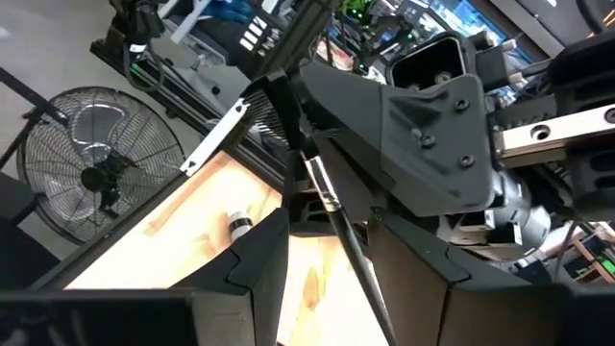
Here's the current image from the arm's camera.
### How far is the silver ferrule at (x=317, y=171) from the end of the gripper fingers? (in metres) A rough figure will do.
0.02 metres

